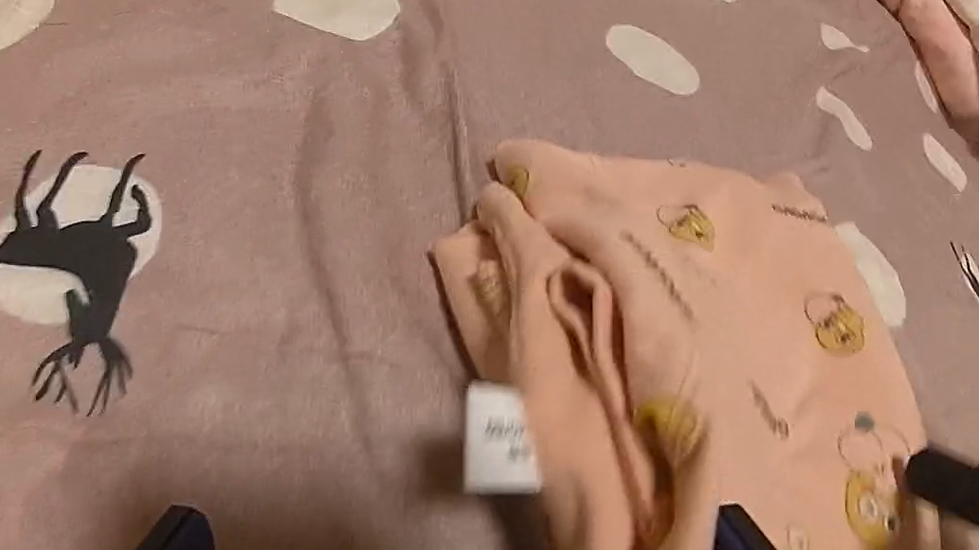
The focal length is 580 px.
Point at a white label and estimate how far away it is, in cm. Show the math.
Location: (501, 440)
Endpoints: (502, 385), (502, 495)
Size in pixels = 495 - 385 = 110 px
Physical size ~ 2.2 cm
Depth = focal length * physical size / size in pixels = 580 * 2.2 / 110 = 11.6 cm
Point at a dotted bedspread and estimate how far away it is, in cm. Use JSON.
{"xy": [272, 126], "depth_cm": 19.8}
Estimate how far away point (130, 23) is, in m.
0.21
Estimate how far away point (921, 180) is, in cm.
35.7
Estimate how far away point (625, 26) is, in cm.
30.1
